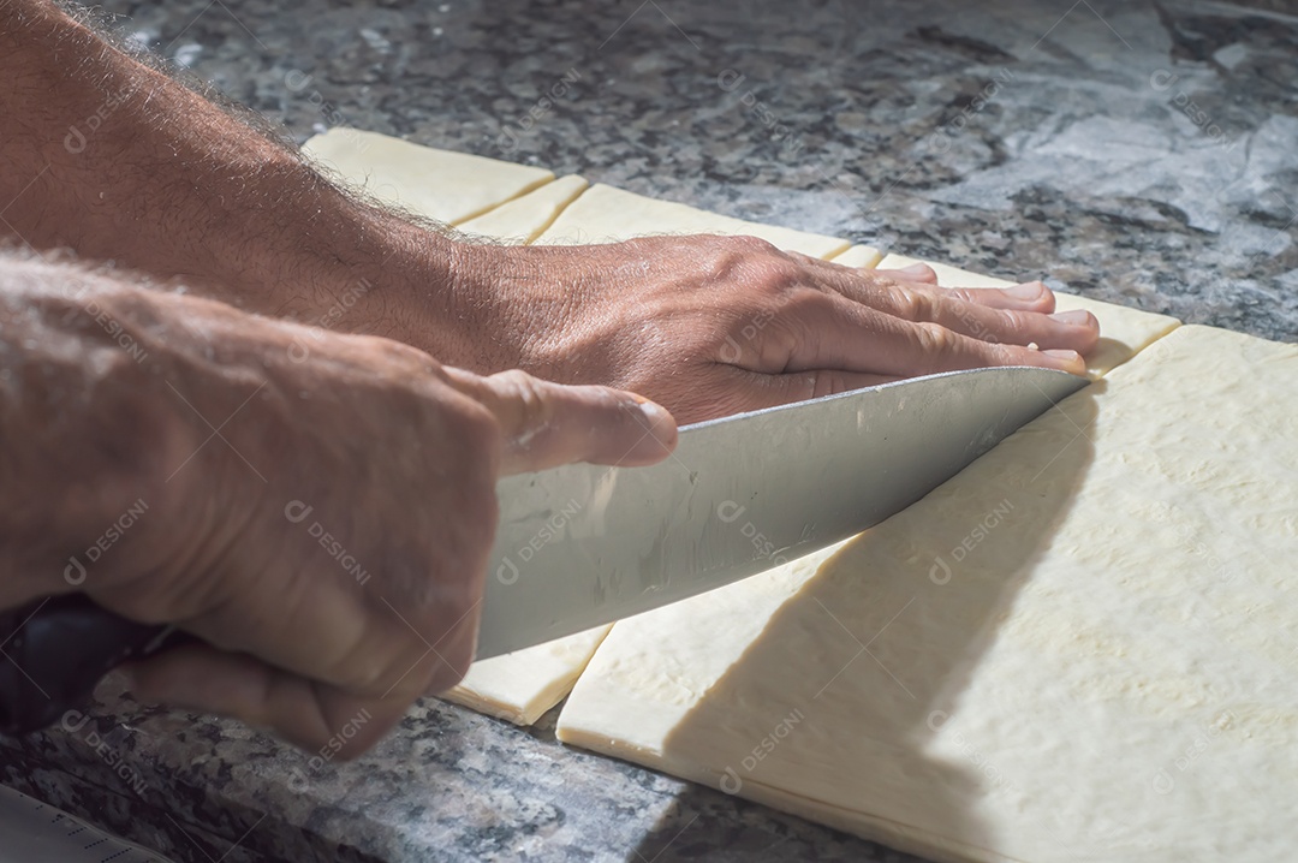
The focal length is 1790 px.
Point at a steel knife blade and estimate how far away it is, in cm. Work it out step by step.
Pixel: (740, 495)
Endpoints: (486, 589), (1072, 376)
Apparent span = √((1072 - 486)² + (589 - 376)²) = 624 px
Actual span ≈ 15.5 cm
Distance from the camera = focal length × actual span / apparent span = 1790 × 15.5 / 624 = 44.5 cm
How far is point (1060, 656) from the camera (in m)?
0.456
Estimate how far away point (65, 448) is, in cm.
32.2
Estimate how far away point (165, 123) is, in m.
0.534
